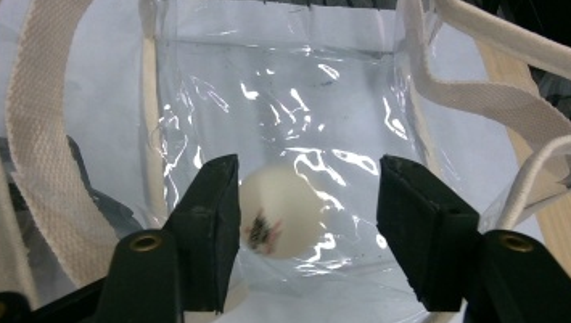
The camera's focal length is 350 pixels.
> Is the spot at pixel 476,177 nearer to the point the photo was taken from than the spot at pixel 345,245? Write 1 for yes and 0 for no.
0
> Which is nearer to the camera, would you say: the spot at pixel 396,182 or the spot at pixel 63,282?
The spot at pixel 396,182
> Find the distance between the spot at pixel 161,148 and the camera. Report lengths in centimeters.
~26.7 cm
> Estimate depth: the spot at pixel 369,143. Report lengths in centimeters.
~31.7 cm
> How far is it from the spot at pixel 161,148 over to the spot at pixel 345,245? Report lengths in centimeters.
~16.3 cm
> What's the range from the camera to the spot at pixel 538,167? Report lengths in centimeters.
~8.9 cm
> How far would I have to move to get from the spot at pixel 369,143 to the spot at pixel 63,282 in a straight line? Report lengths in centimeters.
~25.7 cm
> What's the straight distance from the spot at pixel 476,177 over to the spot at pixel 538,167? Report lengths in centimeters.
~28.0 cm
